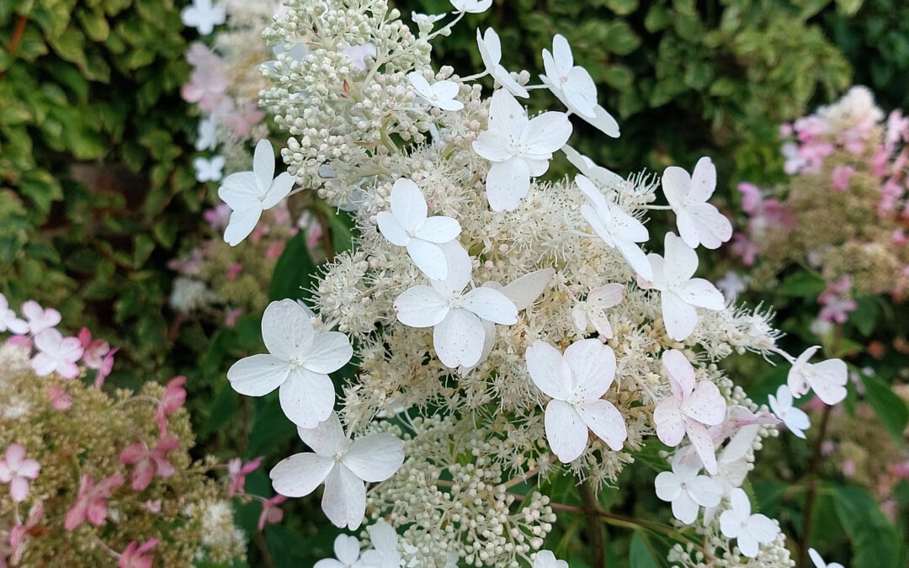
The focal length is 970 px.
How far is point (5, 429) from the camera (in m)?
0.292
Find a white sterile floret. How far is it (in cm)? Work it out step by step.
Pixel: (338, 469)
Edges: (272, 481), (402, 457)
Apparent span = √((402 - 272)² + (481 - 457)²) = 132 px
Physical span ≈ 3.5 cm
Distance = focal length · physical span / apparent span = 970 · 3.5 / 132 = 25.7 cm
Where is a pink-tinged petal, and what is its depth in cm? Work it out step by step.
Pixel: (300, 474)
Edges: (272, 484), (334, 462)
Apparent span = √((334 - 272)² + (484 - 462)²) = 66 px
Physical span ≈ 1.7 cm
Distance = focal length · physical span / apparent span = 970 · 1.7 / 66 = 25.0 cm
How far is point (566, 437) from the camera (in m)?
0.239
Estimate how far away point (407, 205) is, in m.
0.242
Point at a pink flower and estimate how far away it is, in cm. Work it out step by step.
Pixel: (92, 501)
Edges: (67, 530), (117, 472)
Apparent span = √((117 - 67)² + (530 - 472)²) = 77 px
Physical span ≈ 2.3 cm
Distance = focal length · physical span / apparent span = 970 · 2.3 / 77 = 29.0 cm
